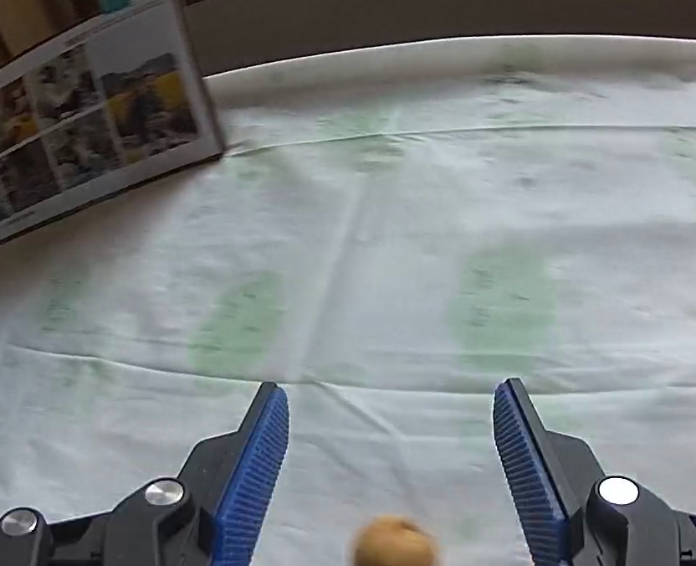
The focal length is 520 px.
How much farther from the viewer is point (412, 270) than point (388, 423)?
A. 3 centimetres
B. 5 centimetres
B. 5 centimetres

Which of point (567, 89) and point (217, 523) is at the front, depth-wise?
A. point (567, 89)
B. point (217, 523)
B. point (217, 523)

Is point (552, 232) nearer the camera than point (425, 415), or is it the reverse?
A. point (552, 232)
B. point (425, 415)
B. point (425, 415)

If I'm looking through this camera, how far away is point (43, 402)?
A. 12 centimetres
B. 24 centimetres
B. 24 centimetres

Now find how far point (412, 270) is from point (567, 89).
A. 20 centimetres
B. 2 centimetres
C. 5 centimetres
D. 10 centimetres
A. 20 centimetres

